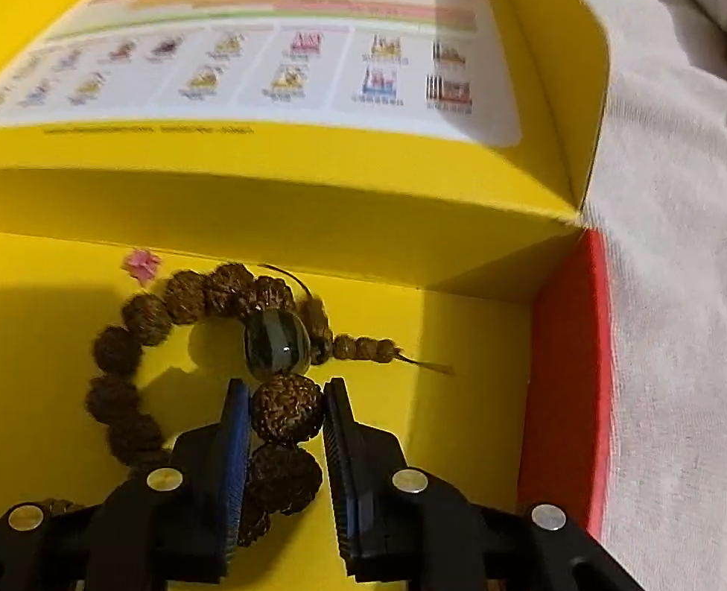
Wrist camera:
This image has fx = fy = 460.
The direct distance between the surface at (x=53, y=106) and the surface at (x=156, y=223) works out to 0.08 m.
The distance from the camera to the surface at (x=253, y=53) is 0.18 m.
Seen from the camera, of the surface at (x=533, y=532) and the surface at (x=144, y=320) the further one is the surface at (x=144, y=320).
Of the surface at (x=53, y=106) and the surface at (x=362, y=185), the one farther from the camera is the surface at (x=53, y=106).
